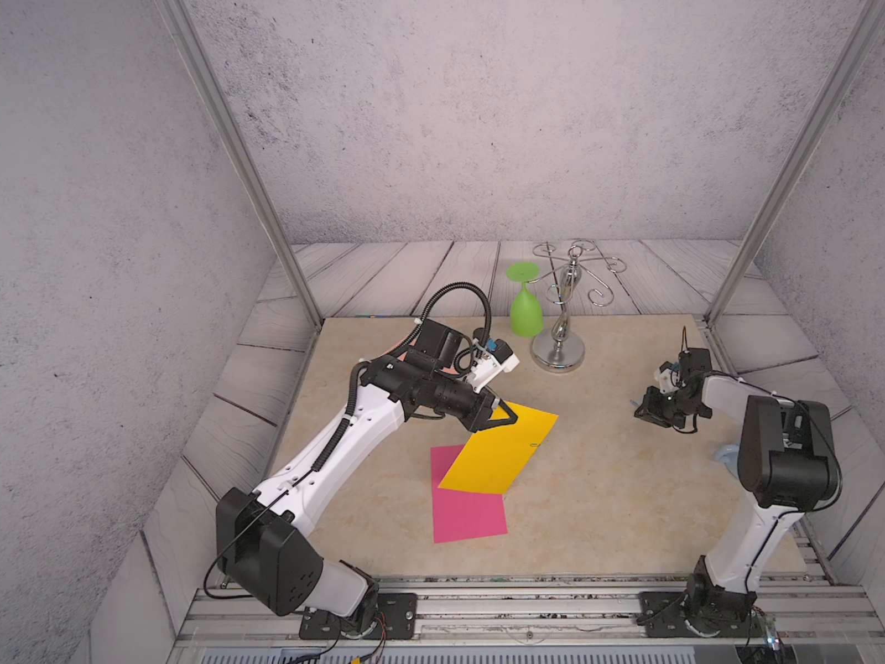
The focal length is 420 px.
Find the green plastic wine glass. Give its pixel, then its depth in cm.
(526, 321), 101.6 cm
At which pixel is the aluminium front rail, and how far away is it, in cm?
(527, 617), 75.8 cm
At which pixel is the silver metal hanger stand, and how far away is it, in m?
(581, 257), 0.925 m
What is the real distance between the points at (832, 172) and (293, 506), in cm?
109.0
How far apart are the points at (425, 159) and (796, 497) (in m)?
0.90
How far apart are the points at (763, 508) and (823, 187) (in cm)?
70.3
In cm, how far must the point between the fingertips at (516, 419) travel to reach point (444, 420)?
12.8
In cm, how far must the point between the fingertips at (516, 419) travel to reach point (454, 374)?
14.2
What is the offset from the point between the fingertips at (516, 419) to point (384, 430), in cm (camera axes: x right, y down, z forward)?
-17.5, -2.0, -20.2
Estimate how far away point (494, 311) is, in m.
1.25
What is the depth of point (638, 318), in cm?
124.6
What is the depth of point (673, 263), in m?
1.14
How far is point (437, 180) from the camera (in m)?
0.96
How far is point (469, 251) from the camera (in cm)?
110.4
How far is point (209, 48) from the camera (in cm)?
76.1
